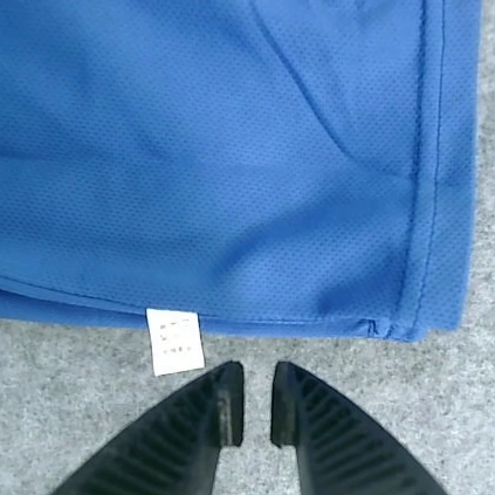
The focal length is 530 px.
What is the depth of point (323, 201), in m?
0.163
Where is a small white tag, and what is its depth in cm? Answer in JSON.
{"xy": [174, 330], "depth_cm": 16.4}
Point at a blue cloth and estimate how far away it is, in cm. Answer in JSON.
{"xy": [252, 164], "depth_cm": 16.2}
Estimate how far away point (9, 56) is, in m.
0.150
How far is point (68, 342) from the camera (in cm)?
17.1
